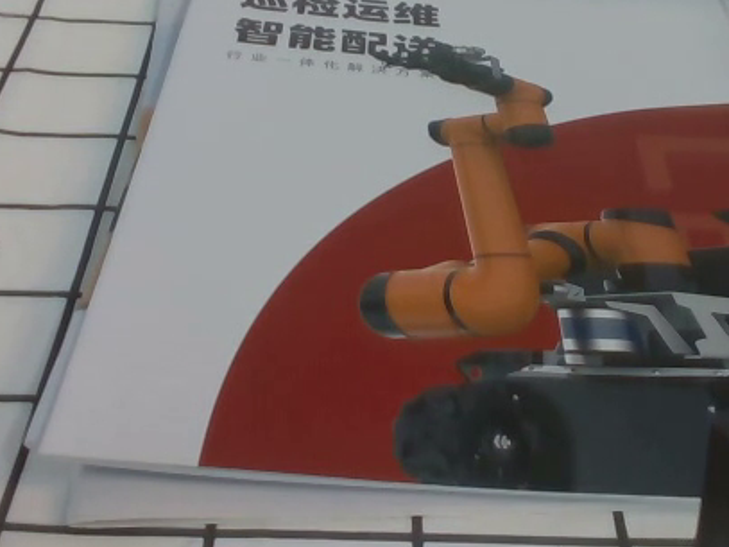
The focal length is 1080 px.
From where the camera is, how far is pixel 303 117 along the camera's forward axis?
14.61 inches

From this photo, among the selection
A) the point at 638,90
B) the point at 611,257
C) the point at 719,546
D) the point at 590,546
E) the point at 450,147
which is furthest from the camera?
the point at 638,90

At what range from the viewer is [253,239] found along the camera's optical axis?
1.054 feet

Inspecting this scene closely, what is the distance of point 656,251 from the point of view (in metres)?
0.325

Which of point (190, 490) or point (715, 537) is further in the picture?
point (190, 490)

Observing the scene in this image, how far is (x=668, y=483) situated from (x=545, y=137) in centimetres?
14.6

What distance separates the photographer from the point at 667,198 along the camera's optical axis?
13.58 inches

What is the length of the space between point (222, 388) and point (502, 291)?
0.085 m

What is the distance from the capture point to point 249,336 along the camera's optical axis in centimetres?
29.1

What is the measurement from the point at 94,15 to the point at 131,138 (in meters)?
0.089

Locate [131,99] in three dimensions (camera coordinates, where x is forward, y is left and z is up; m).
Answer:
(0.387, 0.083, 0.062)

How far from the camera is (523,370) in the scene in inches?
11.27

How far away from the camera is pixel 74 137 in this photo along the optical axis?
36.8 cm

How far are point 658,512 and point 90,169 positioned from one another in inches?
8.13

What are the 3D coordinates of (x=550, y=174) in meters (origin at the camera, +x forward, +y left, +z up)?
(0.353, -0.061, 0.032)

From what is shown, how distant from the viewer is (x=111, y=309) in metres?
0.297

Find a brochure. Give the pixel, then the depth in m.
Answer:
[353, 180], 0.346 m

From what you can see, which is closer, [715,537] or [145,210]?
[715,537]
